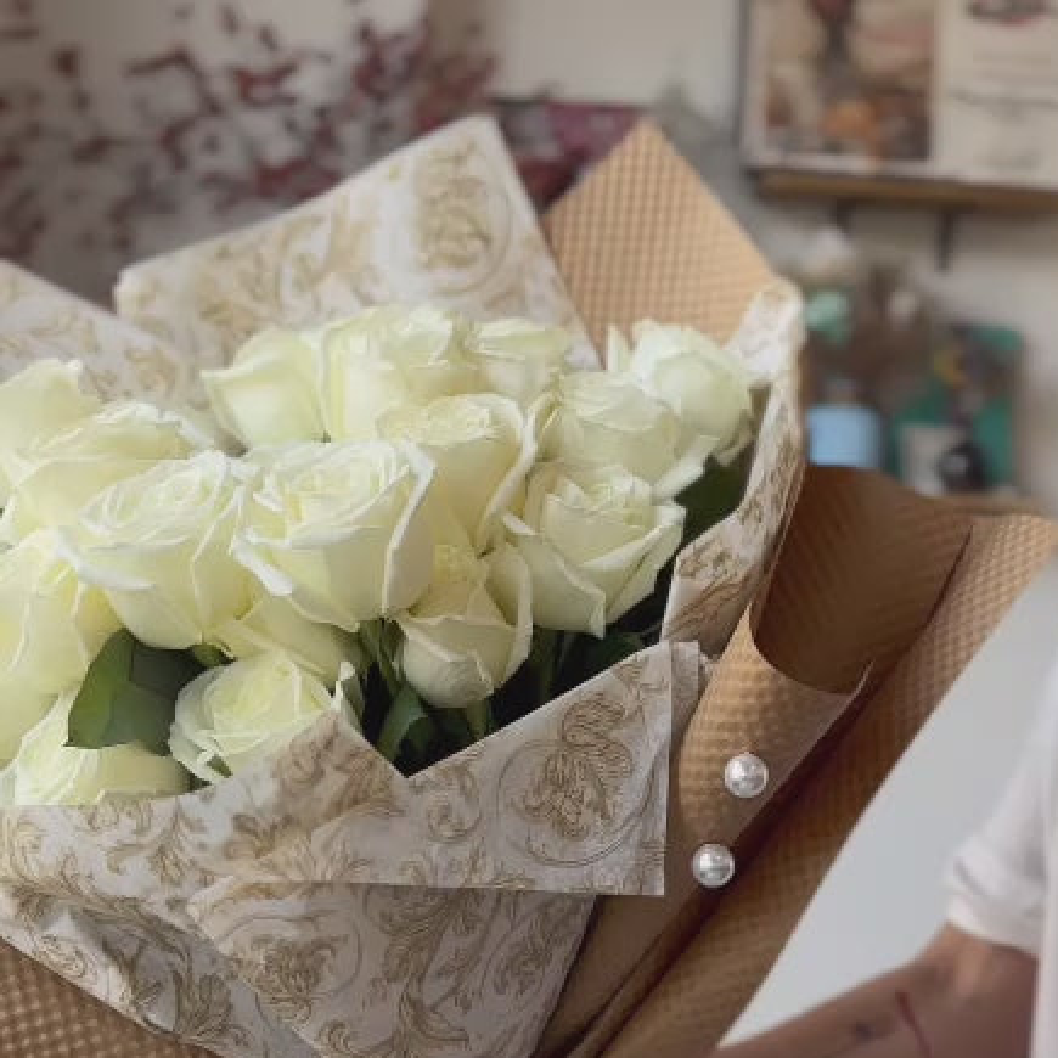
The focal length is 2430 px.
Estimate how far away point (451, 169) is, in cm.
104.3
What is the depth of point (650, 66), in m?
2.247
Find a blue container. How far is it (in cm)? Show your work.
Location: (845, 436)
Opposite edges: (808, 424), (881, 448)
Apparent size = sqrt((881 - 808)**2 + (448 - 424)**2) = 77 px
Physical size ~ 6.8 cm
Distance = focal length * physical size / apparent size = 2430 * 6.8 / 77 = 214.6 cm
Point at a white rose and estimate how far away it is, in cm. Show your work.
Location: (341, 529)
Opposite edges: (239, 533), (429, 529)
Apparent size = sqrt((429 - 239)**2 + (533 - 529)**2) = 190 px
Physical size ~ 6.5 cm
Distance = focal length * physical size / apparent size = 2430 * 6.5 / 190 = 83.1 cm
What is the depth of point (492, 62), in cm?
220.3
